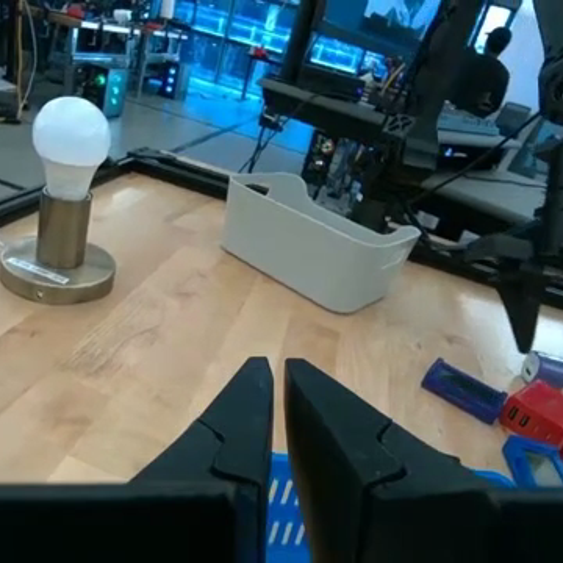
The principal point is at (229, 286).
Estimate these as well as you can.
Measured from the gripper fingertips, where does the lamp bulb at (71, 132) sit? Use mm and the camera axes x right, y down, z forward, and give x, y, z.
-128, -135, 268

